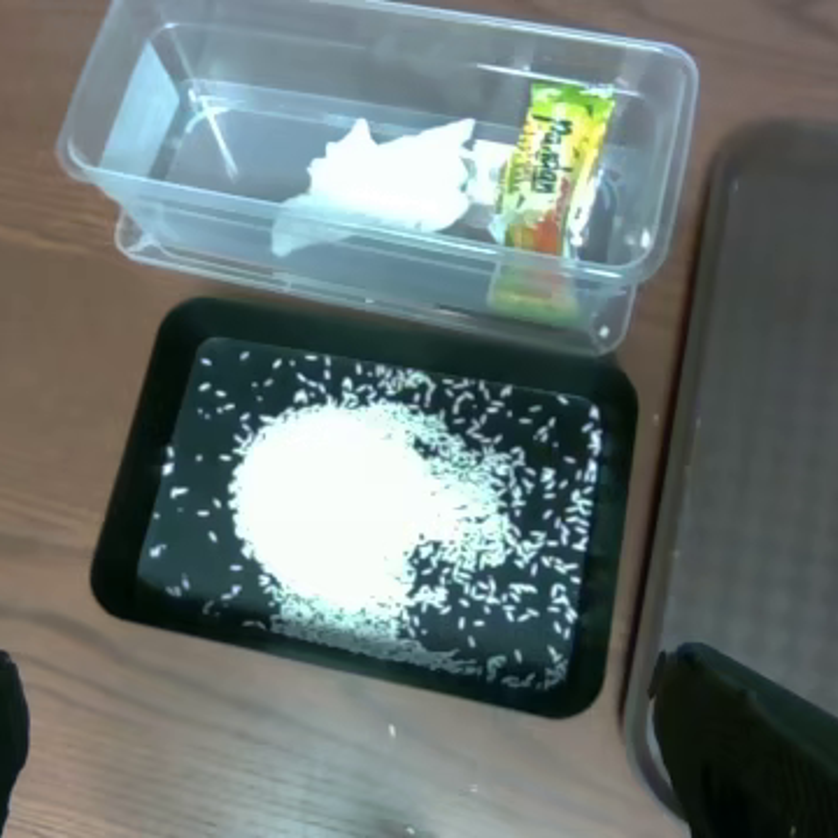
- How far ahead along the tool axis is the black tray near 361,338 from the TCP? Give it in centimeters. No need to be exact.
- Around 35 cm.
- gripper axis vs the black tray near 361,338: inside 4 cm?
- No.
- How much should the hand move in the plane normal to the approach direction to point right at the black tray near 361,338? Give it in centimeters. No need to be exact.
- Right: 2 cm, then down: 8 cm.
